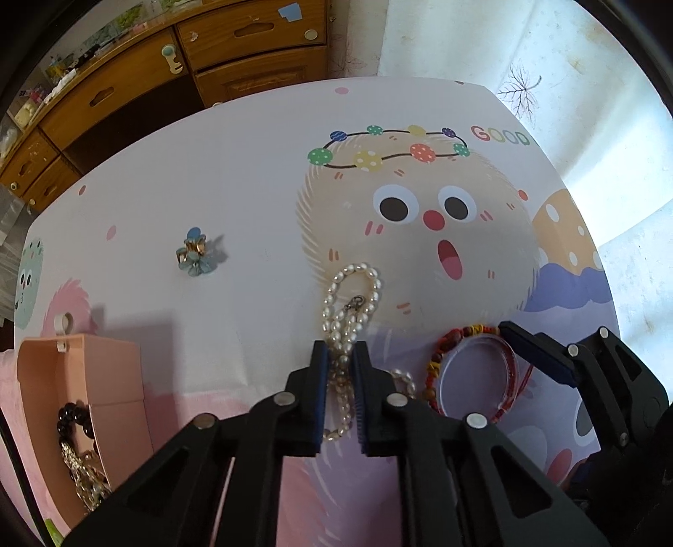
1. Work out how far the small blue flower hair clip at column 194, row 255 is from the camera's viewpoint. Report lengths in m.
Close to 0.128 m.
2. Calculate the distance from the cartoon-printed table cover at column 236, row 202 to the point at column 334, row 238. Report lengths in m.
It comes to 0.069 m.
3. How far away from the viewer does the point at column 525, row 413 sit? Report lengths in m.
It's about 0.118 m away.
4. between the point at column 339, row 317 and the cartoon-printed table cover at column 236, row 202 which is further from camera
the cartoon-printed table cover at column 236, row 202
